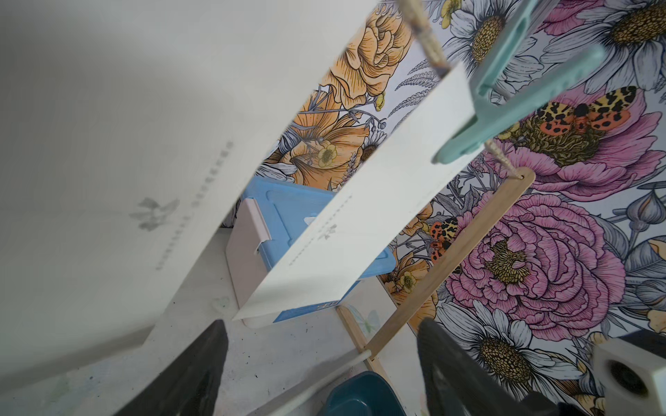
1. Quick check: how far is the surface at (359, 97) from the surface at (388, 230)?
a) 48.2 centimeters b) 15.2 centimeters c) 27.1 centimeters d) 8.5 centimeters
a)
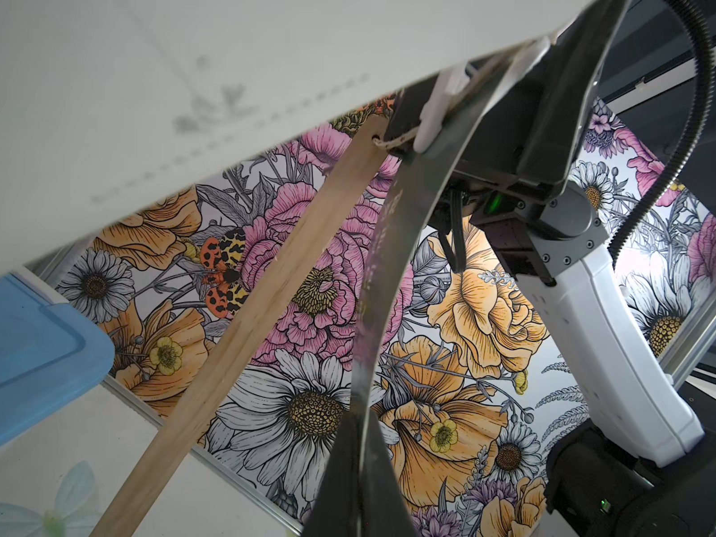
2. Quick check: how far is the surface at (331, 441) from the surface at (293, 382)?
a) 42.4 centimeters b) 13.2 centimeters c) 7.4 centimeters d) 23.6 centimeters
b)
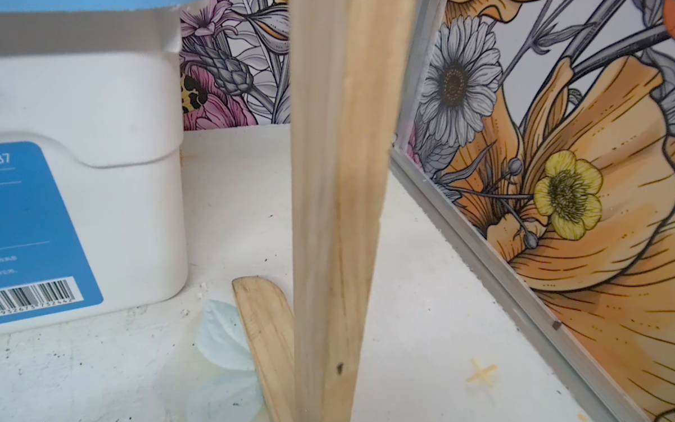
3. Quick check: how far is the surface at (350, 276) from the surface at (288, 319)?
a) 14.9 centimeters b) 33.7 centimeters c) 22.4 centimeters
a)
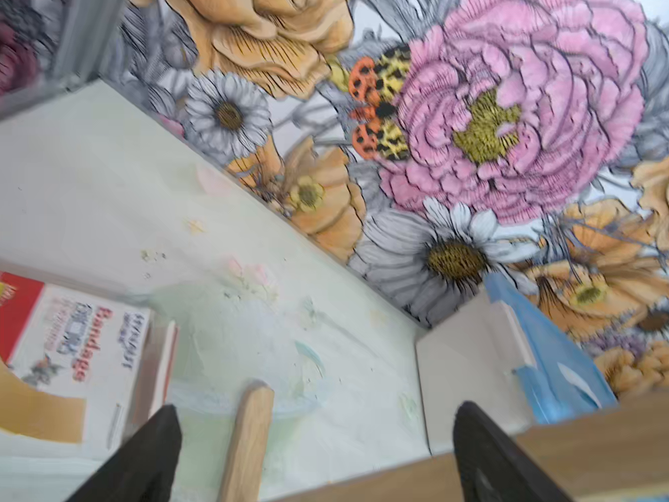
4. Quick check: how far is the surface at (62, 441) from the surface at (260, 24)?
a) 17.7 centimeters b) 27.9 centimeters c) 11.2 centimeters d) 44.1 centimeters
d)
